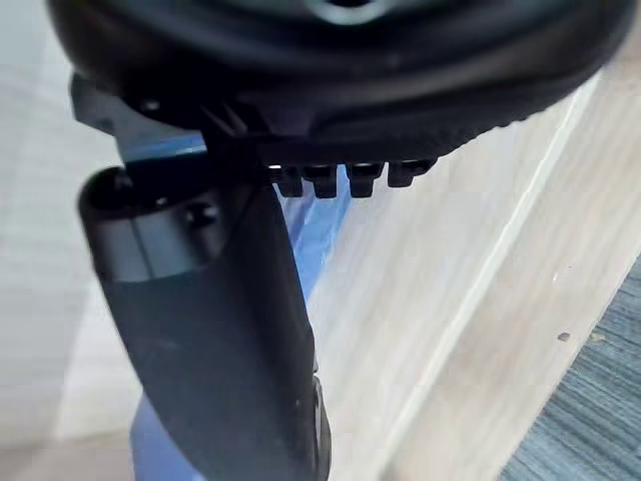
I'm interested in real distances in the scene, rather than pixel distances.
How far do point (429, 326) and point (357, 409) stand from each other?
8.1cm

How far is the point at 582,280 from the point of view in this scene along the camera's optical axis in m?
0.436

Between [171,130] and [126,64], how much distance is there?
11mm

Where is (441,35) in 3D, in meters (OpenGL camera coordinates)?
(0.016, 0.029, -0.042)

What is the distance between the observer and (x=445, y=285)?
19.0cm

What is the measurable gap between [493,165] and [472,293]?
0.255ft

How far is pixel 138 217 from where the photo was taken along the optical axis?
46 millimetres

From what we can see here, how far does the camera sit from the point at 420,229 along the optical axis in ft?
0.675

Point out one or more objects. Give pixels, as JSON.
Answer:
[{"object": "blue folder", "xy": [326, 215]}]

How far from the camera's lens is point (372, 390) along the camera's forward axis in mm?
209

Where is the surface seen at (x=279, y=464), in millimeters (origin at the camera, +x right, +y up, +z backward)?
(-12, -57, -79)

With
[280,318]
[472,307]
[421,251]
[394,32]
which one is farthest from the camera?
[421,251]

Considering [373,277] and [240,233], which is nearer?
[240,233]

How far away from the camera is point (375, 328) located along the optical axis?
0.707ft

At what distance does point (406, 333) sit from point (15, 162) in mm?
409

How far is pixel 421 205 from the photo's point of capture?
208mm

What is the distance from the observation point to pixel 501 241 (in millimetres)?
176

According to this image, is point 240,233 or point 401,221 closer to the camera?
point 240,233
